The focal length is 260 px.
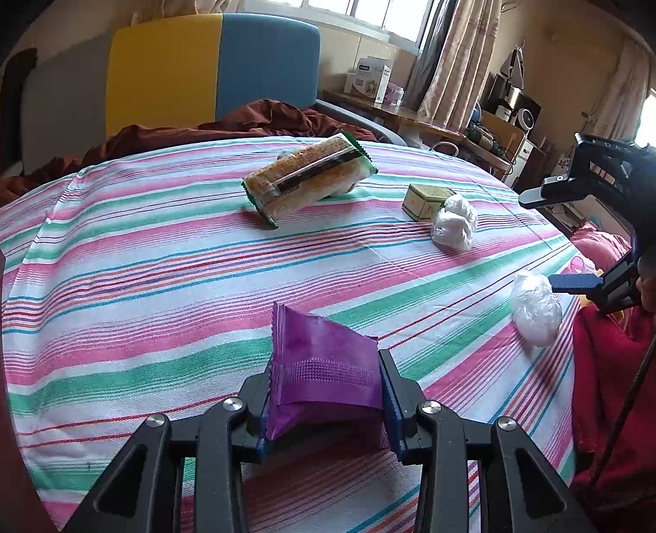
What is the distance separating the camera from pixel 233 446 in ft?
0.192

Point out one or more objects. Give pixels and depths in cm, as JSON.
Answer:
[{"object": "purple packet", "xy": [321, 364], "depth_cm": 8.7}, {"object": "striped cloth", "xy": [160, 287], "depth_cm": 13.2}]

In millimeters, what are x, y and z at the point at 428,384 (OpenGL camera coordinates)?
(53, -62, -122)

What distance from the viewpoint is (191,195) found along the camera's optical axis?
21.1cm

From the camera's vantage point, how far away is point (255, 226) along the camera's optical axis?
0.638 ft

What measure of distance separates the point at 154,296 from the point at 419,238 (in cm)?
21.9

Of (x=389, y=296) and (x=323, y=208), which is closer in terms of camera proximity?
(x=389, y=296)

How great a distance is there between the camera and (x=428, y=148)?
0.980m

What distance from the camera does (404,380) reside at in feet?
0.298

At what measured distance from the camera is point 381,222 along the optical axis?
0.776 feet

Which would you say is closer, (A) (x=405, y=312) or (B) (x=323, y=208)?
(A) (x=405, y=312)

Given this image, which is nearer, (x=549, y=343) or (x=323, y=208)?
(x=549, y=343)

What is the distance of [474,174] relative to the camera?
20.59 inches

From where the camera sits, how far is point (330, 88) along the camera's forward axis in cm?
111.1

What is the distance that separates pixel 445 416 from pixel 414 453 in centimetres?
1.6

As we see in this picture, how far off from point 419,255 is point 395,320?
0.083m

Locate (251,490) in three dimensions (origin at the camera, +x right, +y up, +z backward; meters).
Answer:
(-0.029, -0.083, -0.069)

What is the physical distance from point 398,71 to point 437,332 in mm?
1623
